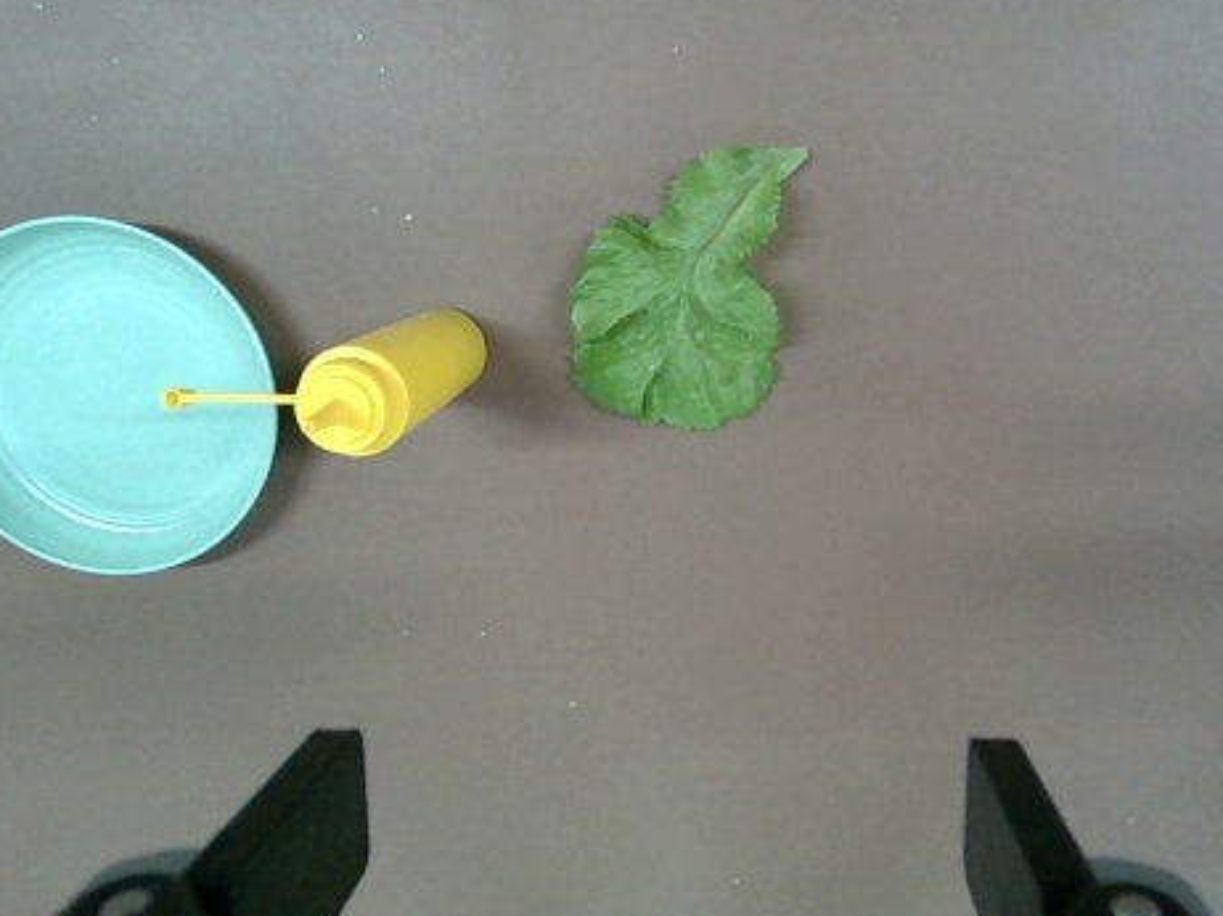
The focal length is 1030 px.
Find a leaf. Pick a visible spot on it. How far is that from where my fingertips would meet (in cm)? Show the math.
Where the fingertips would meet: pixel (675, 761), depth ≈ 16.4 cm
Leaf: pixel (673, 324), depth ≈ 55.1 cm
Ahead = object depth - fingertip depth = 55.1 - 16.4 = 38.7 cm
Right of the fingertips ≈ -2.6 cm
Down from the fingertips ≈ -9.4 cm
Straight-line distance = √(ahead² + right² + down²) = √(38.7² + (-2.6)² + (-9.4)²) = 39.9 cm
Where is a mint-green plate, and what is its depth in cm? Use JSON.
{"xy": [56, 332], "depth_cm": 56.3}
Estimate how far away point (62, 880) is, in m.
0.638
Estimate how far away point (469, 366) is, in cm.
53.6
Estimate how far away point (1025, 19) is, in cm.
52.5
